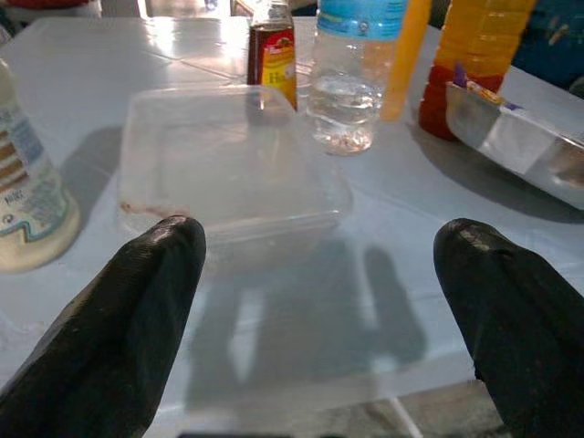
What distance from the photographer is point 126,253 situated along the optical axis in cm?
7.4

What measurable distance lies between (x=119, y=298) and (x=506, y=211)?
279mm

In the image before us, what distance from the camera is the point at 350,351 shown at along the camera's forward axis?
17.7cm

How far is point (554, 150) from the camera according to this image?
0.23 m

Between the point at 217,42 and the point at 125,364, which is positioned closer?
the point at 125,364

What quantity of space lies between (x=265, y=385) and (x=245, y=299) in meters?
0.05

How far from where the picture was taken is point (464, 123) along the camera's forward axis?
275mm

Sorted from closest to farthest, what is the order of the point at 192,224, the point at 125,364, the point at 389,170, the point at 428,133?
1. the point at 125,364
2. the point at 192,224
3. the point at 389,170
4. the point at 428,133

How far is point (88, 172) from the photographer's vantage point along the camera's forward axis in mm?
275

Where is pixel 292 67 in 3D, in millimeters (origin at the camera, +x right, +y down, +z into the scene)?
(-5, -136, 335)

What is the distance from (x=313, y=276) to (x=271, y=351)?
5.2 cm

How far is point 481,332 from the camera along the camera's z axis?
79 mm

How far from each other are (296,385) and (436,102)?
300mm

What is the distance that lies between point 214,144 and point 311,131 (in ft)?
0.27

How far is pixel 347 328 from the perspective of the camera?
187 millimetres

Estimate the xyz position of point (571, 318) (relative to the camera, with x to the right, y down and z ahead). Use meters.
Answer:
(0.045, 0.017, 0.061)

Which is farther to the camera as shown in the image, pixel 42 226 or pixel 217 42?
pixel 217 42

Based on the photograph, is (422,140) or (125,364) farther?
(422,140)

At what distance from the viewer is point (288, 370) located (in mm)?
168

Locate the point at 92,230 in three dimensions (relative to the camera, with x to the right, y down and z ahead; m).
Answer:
(-0.127, 0.008, 0.228)

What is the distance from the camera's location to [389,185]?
289 mm

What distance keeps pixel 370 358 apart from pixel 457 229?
0.10 m

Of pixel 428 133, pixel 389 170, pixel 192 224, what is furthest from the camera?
pixel 428 133
